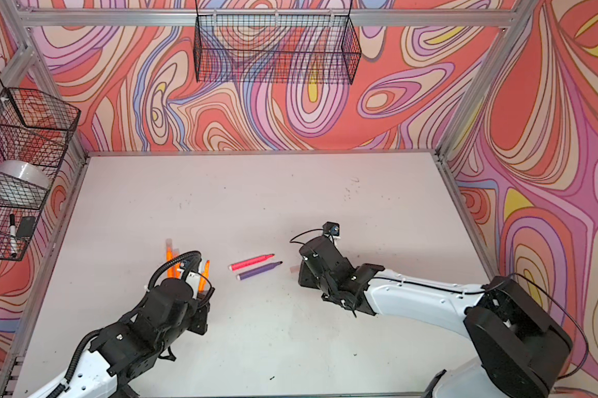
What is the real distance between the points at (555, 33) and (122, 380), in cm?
109.9
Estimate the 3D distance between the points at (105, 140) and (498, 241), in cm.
119.7
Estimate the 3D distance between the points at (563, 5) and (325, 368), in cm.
93.5
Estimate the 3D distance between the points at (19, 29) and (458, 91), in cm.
119.9
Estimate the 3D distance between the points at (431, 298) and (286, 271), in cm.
45.8
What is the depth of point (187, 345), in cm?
85.4
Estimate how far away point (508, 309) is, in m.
0.51
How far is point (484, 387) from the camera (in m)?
0.54
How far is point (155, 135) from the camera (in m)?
1.23
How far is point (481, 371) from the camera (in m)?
0.52
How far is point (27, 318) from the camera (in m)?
0.93
